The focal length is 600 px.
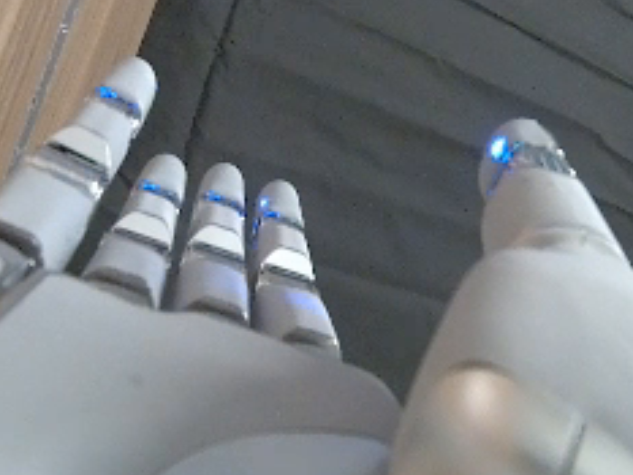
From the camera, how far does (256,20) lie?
0.704 m

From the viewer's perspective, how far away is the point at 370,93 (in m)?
0.765

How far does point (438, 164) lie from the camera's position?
2.662ft

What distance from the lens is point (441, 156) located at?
81.0 cm

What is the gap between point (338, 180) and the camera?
77.4 cm

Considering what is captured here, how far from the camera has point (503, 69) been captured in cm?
81.3

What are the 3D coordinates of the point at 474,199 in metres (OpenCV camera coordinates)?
(0.221, -0.052, 0.835)

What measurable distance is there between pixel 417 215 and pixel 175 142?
1.089ft

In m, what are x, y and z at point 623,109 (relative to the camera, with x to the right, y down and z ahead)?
(0.456, -0.177, 0.869)

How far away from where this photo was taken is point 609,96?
861mm

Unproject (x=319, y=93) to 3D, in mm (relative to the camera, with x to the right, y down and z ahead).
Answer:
(4, -170, 745)

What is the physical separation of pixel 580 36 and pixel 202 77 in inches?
21.29

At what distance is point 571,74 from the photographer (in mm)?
841

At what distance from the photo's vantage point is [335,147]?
76.4 centimetres
